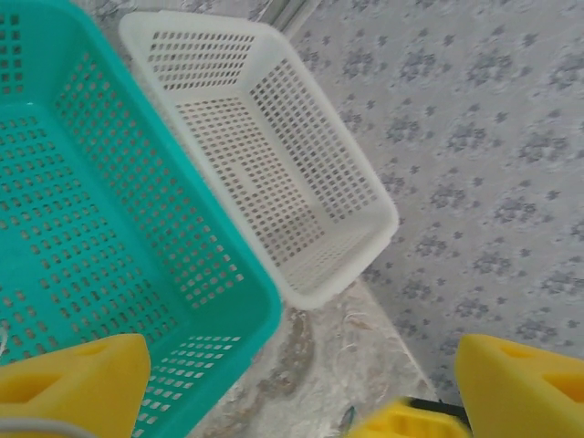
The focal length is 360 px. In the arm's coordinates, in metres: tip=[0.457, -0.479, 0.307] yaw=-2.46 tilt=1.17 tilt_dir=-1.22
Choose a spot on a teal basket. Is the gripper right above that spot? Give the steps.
Teal basket: at (119, 242)
Going straight down, the gripper lands at: (82, 427)
Offset right in the image ≈ -0.019 m (measured in the arm's xy plane; from this camera angle, the point appears right of the landing spot)
Offset up in the image ≈ 0.158 m
Image right, in the arm's axes = (cos(yaw), sin(yaw)) = (cos(-2.46), sin(-2.46)) = (-0.777, -0.630)
Image up, in the arm's axes = (-sin(yaw), cos(yaw)) = (0.630, -0.777)
Move = offset right × image right + offset up × image up = -0.019 × (-0.777, -0.630) + 0.158 × (0.630, -0.777) = (0.114, -0.111) m
Target = tip + move = (0.457, -0.479) + (0.114, -0.111) = (0.571, -0.590) m
Distance to move = √(0.114² + (-0.111)²) = 0.159 m
Lined up (within 0.02 m)? 0.159 ≥ 0.02, so no
